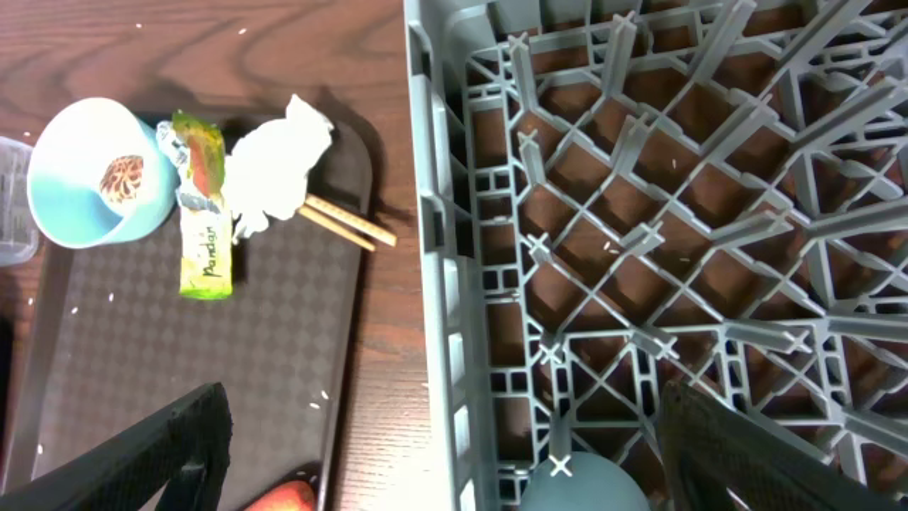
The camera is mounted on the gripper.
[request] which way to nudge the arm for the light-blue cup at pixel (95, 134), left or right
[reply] Left.
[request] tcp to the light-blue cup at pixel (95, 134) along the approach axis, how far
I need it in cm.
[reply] 31.5 centimetres.
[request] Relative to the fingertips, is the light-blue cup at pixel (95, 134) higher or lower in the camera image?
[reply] Higher.
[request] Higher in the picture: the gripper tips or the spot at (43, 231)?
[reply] The spot at (43, 231).
